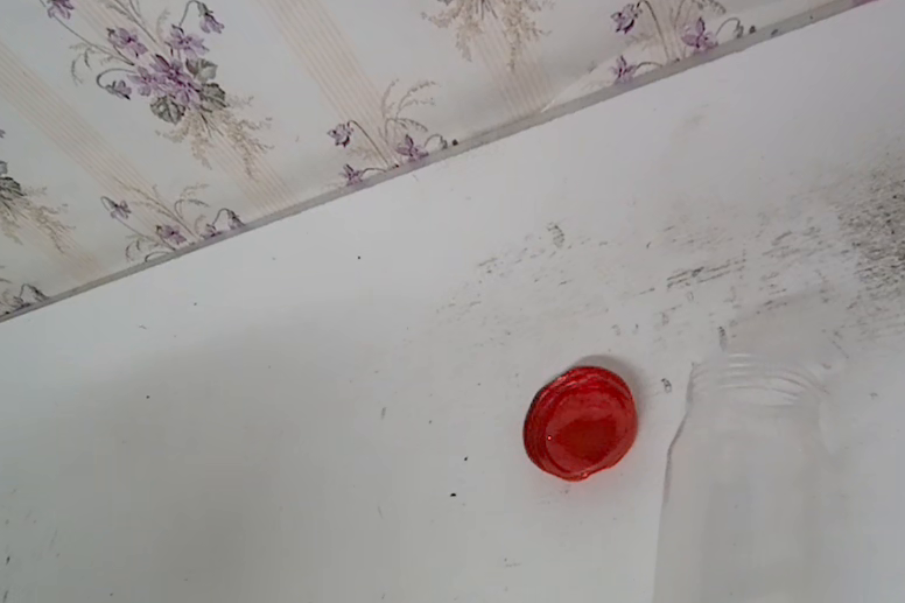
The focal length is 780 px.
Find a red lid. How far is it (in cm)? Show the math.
Pixel: (577, 432)
Endpoints: (526, 450), (632, 397)
Apparent size = √((632 − 526)² + (450 − 397)²) = 119 px
Real size ≈ 6.5 cm
Depth = focal length × real size ÷ apparent size = 780 × 6.5 ÷ 119 = 42.6 cm
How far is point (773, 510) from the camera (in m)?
0.378
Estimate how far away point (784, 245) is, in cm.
44.2
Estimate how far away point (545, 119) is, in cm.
56.2
